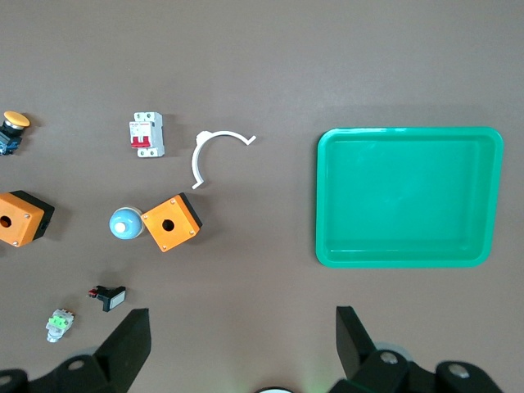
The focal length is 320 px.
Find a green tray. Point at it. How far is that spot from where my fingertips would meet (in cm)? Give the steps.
Where the fingertips would meet: pixel (243, 313), depth ≈ 16.4 cm
Green tray: pixel (406, 196), depth ≈ 60.6 cm
Ahead = object depth - fingertip depth = 60.6 - 16.4 = 44.2 cm
Right of the fingertips ≈ 28.5 cm
Down from the fingertips ≈ -6.3 cm
Total distance = √(ahead² + right² + down²) = √(44.2² + 28.5² + (-6.3)²) = 53.0 cm
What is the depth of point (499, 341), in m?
0.658
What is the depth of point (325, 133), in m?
0.569
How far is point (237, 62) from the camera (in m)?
0.569
